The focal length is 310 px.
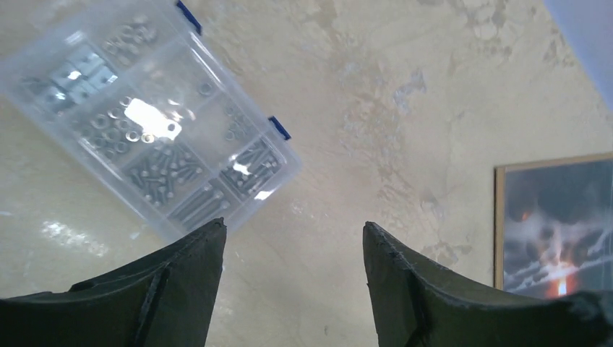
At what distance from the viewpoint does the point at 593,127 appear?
529 millimetres

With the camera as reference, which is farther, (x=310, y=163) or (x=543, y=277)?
(x=543, y=277)

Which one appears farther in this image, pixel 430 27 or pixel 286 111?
pixel 430 27

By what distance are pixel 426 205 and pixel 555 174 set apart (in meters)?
0.263

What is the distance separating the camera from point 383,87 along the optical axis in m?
0.369

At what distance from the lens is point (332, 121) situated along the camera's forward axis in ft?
1.141

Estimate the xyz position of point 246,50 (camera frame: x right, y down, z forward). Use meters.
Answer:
(-0.064, -0.124, 0.307)

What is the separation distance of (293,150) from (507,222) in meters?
0.350

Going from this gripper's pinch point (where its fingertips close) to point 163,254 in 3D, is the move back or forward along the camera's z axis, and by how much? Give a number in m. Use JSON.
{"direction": "back", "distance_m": 0.051}

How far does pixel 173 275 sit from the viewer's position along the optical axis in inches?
3.48

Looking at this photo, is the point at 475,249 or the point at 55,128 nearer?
the point at 55,128

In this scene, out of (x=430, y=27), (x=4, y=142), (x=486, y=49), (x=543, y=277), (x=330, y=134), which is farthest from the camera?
(x=543, y=277)

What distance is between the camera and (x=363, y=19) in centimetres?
35.2

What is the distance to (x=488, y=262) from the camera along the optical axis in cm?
45.8

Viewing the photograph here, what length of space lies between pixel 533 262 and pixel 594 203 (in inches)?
6.95

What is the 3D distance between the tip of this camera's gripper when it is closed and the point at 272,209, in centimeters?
18.5

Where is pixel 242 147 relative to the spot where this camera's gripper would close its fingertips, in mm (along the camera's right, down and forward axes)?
(-60, -53, 160)

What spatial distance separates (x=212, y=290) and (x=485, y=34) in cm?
47.4

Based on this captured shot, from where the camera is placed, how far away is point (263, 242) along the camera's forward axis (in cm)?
32.9

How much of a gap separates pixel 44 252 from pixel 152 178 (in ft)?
0.343

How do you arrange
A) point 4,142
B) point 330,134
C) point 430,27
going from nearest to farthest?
point 4,142
point 330,134
point 430,27

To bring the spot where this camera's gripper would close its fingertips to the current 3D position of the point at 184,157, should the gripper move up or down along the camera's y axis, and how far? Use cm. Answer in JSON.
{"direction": "up", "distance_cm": 4.2}

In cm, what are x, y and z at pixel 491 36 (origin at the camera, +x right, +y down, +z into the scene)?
(25.1, -19.4, 42.7)

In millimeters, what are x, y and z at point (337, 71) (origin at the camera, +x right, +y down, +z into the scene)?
(30, -116, 345)

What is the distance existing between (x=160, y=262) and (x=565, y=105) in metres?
0.628

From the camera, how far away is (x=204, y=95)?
0.293m

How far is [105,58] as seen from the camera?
261 millimetres
